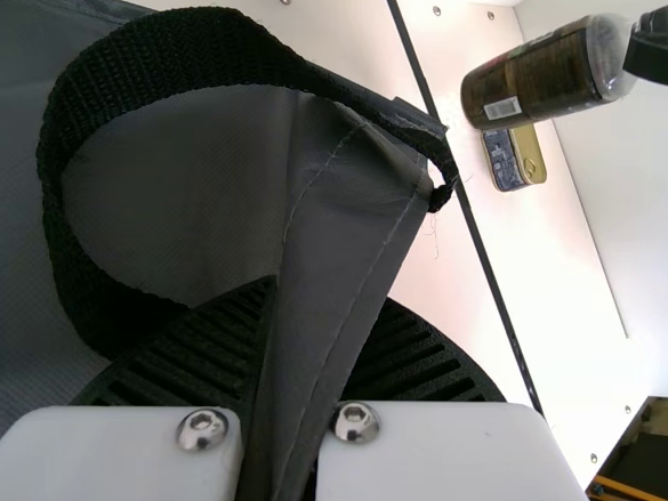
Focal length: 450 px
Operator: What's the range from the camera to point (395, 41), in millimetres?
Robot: 546 mm
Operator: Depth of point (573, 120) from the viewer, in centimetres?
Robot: 71.4 cm
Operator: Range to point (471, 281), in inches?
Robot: 21.1 in
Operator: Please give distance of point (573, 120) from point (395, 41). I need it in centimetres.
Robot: 35.8 cm
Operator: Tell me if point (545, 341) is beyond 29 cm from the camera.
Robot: Yes
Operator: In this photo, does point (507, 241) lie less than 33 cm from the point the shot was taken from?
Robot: No
